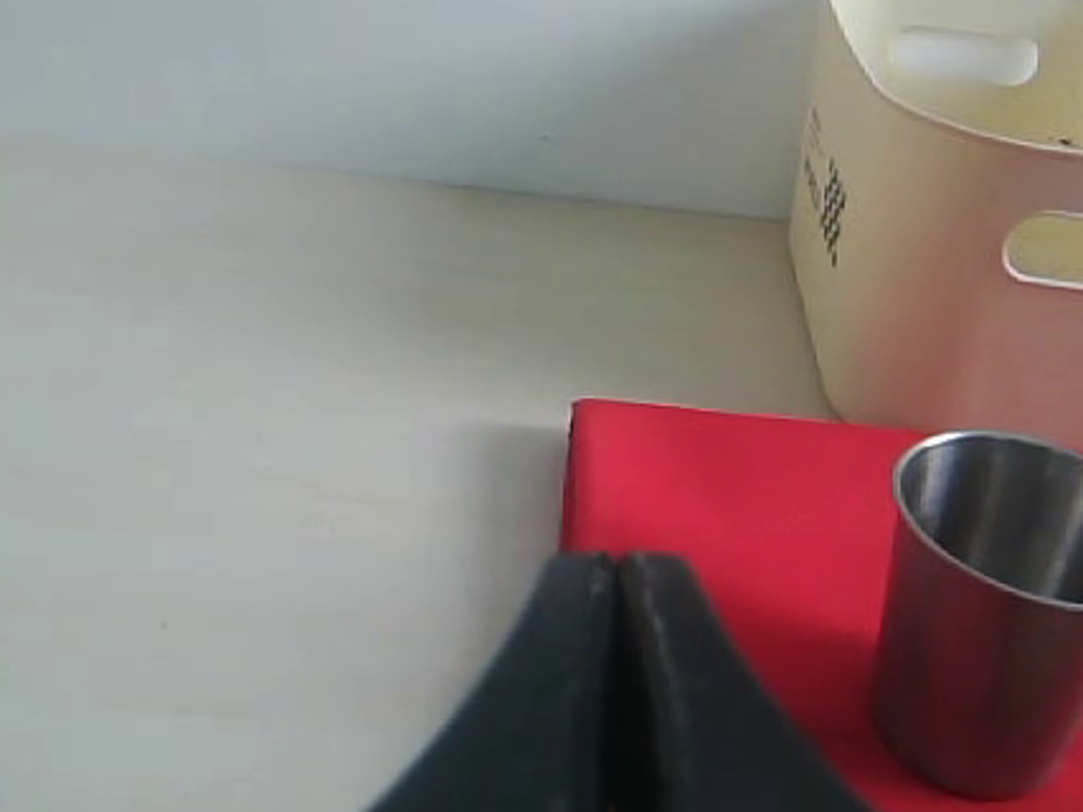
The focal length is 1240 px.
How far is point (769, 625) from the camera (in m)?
0.384
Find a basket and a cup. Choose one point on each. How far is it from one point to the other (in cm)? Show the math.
Basket: at (1056, 204), depth: about 43.3 cm
Cup: at (1033, 559), depth: about 36.0 cm
Gap in the image plane: about 11.3 cm
Depth gap = 43.3 - 36.0 = 7.3 cm
Distance = sqrt(gap in the image plane^2 + depth gap^2) = sqrt(11.3^2 + 7.3^2) = 13.5 cm
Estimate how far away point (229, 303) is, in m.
0.550
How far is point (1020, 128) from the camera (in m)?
0.666
